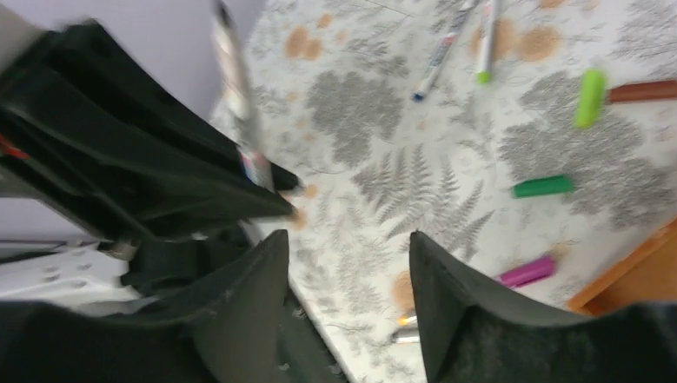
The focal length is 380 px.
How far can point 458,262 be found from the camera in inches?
4.16

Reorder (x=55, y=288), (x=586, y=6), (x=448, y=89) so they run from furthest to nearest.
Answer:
1. (x=55, y=288)
2. (x=448, y=89)
3. (x=586, y=6)

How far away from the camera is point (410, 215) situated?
35.9 centimetres

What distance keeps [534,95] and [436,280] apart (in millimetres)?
263

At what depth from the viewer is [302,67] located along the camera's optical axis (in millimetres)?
499

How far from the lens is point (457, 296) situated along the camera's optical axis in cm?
8.0

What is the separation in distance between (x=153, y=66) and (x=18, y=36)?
1.628 ft

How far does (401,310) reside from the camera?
1.151ft

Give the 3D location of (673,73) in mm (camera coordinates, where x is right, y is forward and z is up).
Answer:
(222, 239, 78)

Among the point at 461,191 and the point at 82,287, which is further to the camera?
the point at 82,287

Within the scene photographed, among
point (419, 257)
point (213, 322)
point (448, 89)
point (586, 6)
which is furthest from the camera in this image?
point (448, 89)

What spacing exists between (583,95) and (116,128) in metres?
0.294

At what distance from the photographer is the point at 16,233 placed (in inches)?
24.84

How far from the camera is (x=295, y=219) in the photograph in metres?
0.468

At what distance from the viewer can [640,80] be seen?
251 mm

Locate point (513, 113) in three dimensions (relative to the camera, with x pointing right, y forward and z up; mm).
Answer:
(145, 307, 65)

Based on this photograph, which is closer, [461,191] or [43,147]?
[43,147]

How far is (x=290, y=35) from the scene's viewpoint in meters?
0.529

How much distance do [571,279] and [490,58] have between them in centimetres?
19.3

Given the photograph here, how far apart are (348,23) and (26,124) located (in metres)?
0.382

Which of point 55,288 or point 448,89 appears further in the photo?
point 55,288

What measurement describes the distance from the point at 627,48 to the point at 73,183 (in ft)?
1.133

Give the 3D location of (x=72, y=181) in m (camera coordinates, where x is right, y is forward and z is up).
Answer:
(-0.111, 0.160, 0.004)
